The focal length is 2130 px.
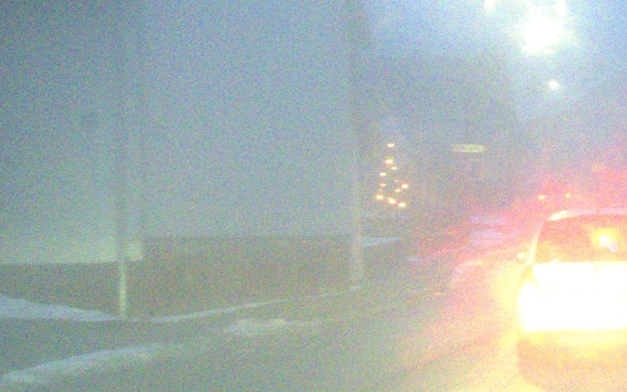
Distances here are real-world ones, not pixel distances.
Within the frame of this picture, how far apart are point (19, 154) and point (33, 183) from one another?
1.39ft

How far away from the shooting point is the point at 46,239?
2858cm

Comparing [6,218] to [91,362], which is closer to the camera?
[91,362]

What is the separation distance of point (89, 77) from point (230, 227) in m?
3.13

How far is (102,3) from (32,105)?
168cm

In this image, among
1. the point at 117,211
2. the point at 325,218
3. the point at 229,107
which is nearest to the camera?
the point at 117,211

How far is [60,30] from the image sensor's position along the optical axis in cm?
2856

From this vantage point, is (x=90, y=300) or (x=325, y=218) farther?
(x=325, y=218)

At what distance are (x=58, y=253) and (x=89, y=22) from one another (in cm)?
308

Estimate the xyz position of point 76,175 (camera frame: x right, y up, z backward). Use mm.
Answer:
(-3133, 267, -28384)

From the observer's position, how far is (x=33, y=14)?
94.2ft

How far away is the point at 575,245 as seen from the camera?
62.8 feet

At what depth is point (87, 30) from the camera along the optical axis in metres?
28.4

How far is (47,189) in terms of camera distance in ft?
93.8

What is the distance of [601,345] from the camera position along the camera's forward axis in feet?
62.4

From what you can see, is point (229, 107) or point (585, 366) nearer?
point (585, 366)

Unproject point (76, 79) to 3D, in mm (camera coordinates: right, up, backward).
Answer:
(-3141, 1534, -28470)

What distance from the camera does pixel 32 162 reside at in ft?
94.1

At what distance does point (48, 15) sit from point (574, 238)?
11520 mm

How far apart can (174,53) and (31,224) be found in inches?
117

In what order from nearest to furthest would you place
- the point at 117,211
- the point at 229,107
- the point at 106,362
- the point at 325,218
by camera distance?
1. the point at 106,362
2. the point at 117,211
3. the point at 229,107
4. the point at 325,218

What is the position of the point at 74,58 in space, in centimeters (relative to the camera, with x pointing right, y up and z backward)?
(-318, 181, -2845)

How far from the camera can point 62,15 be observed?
93.5 feet
